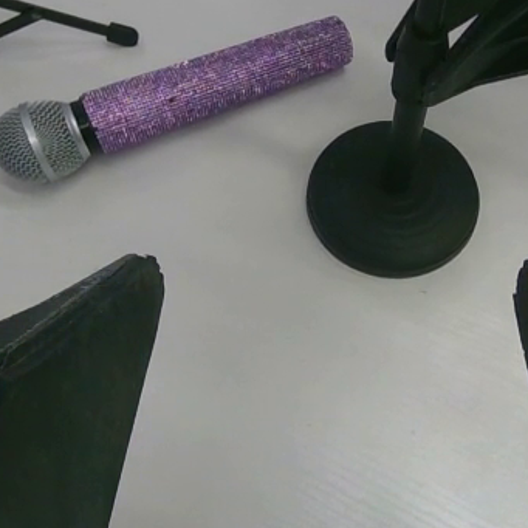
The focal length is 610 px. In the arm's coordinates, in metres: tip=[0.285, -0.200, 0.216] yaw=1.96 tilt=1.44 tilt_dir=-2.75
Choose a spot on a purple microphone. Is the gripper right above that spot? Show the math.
Purple microphone: at (42, 141)
Where the gripper would land: (340, 436)
Gap right in the picture ≈ -0.174 m
Gap up in the picture ≈ 0.155 m
Picture right, in the arm's axes = (cos(yaw), sin(yaw)) = (cos(1.96), sin(1.96)) = (-0.379, 0.925)
Picture up, in the arm's axes = (-sin(yaw), cos(yaw)) = (-0.925, -0.379)
Move = gap right × picture right + gap up × picture up = -0.174 × (-0.379, 0.925) + 0.155 × (-0.925, -0.379) = (-0.077, -0.220) m
Goal = tip + move = (0.285, -0.200) + (-0.077, -0.220) = (0.208, -0.420) m
Distance to move = √((-0.077)² + (-0.220)²) = 0.233 m
Lined up (within 0.02 m)? 0.233 ≥ 0.02, so no
